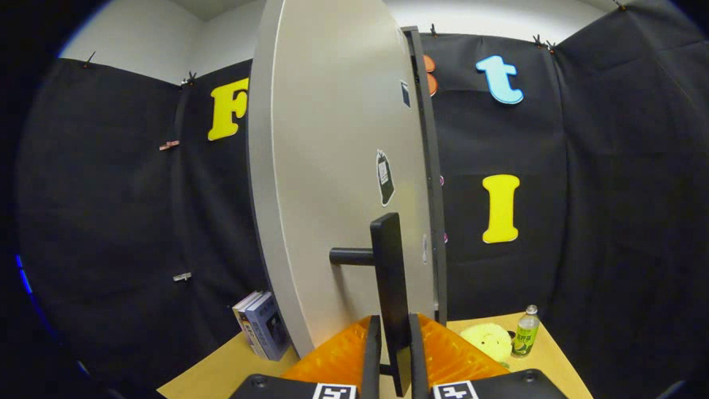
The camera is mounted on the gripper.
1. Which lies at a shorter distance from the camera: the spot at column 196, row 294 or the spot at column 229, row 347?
spot at column 229, row 347
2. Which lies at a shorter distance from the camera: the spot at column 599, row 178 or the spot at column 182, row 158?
spot at column 599, row 178
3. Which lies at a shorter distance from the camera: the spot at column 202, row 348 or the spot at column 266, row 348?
spot at column 266, row 348
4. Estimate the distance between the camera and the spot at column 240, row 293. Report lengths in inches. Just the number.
40.5
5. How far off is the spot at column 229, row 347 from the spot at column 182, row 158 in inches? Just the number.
39.0
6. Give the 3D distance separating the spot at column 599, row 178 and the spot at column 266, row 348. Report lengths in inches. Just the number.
53.0
